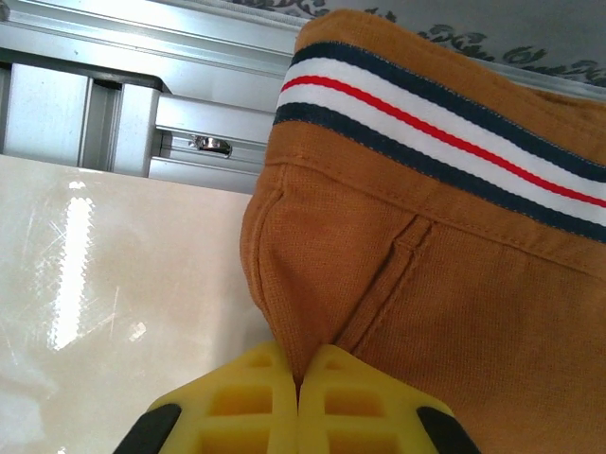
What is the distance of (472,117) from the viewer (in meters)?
0.119

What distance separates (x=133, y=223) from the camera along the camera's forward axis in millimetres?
98

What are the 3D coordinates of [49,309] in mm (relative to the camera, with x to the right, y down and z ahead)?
(-64, 21, 96)

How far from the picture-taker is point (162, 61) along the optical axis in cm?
11.4

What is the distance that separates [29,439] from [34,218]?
0.059m

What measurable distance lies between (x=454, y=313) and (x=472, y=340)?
0.41 inches

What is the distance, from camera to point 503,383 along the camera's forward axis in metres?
0.113

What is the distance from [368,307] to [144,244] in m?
0.065

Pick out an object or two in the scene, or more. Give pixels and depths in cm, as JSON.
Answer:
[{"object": "long pants", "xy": [454, 284], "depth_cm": 11.4}]

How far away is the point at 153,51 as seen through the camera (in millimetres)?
114

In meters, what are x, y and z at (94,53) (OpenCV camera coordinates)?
(-0.061, -0.054, 0.112)

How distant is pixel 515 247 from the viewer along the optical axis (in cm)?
11.9

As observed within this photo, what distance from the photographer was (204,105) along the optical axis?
114mm

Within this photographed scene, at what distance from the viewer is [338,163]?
0.106 meters

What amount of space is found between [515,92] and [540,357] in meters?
0.086
